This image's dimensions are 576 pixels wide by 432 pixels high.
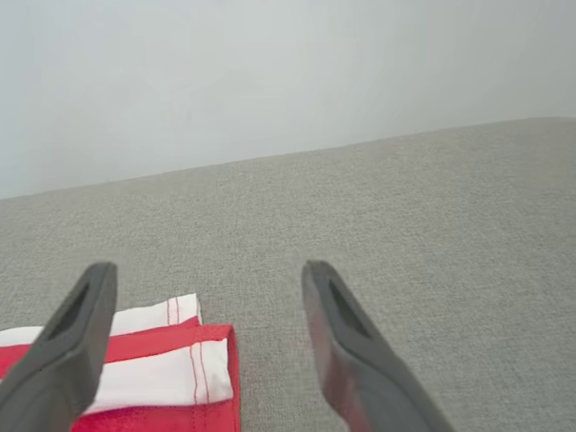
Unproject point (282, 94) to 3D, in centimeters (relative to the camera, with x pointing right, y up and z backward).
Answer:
(-0.8, 14.9, -57.9)

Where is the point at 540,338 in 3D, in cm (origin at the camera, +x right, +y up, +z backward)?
(11.9, -5.8, -23.8)

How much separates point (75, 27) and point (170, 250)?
354mm

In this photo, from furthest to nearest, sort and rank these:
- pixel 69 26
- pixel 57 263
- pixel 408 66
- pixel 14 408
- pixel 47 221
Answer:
pixel 408 66 → pixel 69 26 → pixel 47 221 → pixel 57 263 → pixel 14 408

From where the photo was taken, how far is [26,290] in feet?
0.944

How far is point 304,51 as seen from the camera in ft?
1.825

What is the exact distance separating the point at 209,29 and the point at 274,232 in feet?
1.042

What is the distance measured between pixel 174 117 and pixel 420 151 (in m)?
0.306

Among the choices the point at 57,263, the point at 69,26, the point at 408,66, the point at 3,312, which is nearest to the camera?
the point at 3,312

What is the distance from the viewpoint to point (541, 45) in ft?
1.905

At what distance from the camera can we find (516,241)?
0.986ft

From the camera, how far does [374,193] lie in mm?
360

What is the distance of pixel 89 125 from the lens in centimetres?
57.2

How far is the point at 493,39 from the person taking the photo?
57.2cm

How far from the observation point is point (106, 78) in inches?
21.51

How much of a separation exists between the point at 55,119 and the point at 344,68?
0.364m

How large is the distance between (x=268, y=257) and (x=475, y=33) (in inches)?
16.58

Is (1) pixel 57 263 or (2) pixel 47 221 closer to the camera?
(1) pixel 57 263

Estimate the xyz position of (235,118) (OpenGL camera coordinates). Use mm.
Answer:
(-67, 123, -588)

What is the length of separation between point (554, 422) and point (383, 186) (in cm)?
20.3

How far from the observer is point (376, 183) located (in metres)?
0.378

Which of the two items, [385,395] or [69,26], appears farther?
[69,26]

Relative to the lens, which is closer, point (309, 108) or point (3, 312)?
point (3, 312)
